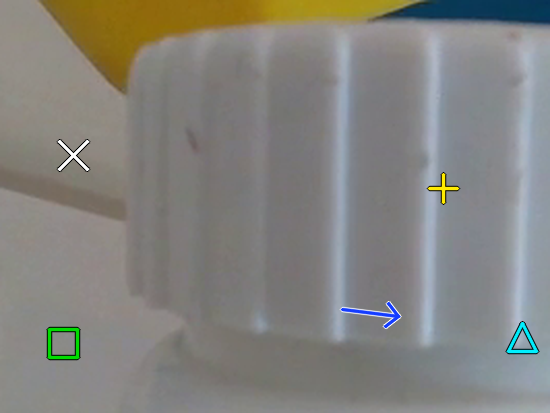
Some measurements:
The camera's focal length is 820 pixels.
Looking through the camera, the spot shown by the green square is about 44.7 cm away.
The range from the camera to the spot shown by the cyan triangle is 5.4 cm.
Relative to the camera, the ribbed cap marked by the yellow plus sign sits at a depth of 5.3 cm.
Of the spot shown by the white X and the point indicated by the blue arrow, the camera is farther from the spot shown by the white X.
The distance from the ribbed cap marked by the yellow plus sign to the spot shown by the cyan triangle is 1.2 cm.
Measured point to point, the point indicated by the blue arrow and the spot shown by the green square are 41.5 cm apart.
